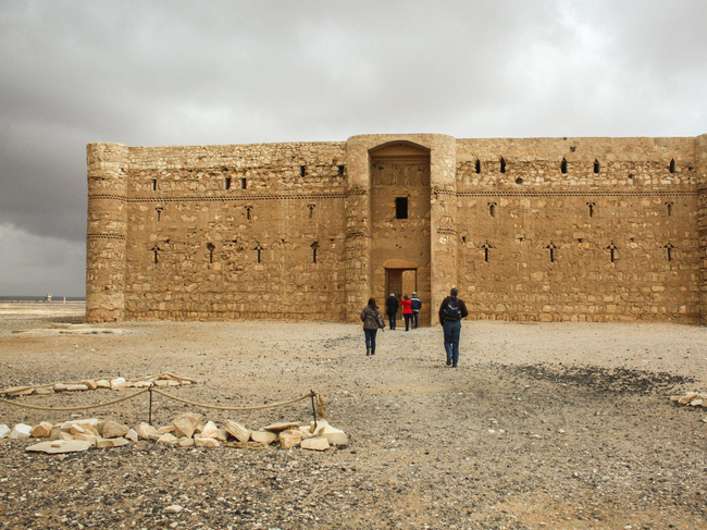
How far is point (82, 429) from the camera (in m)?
6.15
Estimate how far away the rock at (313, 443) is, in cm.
615.6
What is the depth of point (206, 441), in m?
6.09
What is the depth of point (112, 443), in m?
5.94
